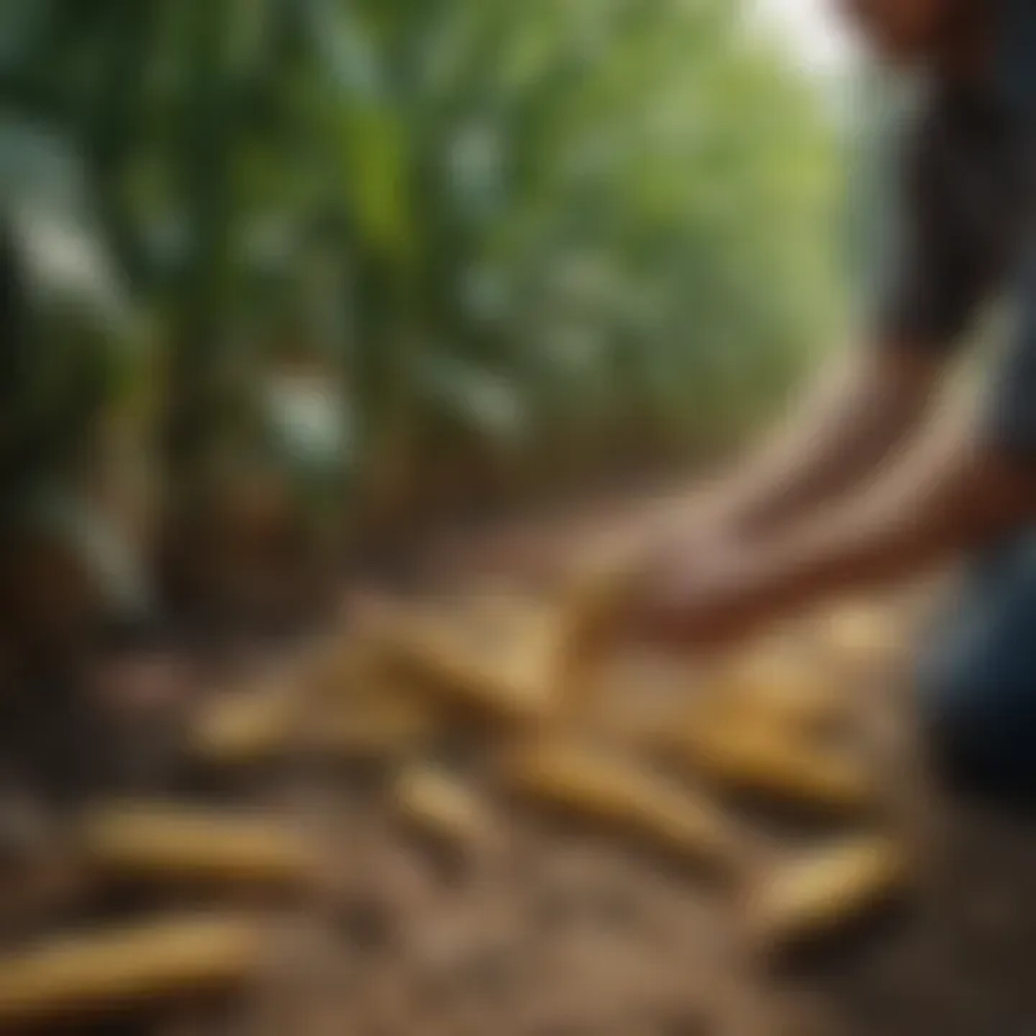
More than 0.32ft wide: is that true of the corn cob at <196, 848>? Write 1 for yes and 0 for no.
0

